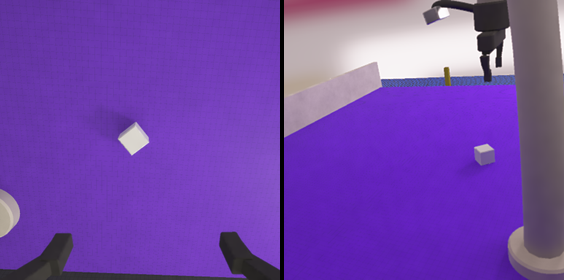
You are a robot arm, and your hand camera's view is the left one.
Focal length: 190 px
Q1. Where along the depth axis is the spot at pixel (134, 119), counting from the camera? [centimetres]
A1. 28.8

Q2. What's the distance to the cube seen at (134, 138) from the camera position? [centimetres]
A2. 26.3

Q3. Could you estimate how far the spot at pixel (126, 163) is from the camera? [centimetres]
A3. 30.8

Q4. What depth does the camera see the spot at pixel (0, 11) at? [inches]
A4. 10.0

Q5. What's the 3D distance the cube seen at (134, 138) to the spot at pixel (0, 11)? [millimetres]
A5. 240

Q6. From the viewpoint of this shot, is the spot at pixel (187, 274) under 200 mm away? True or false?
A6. False

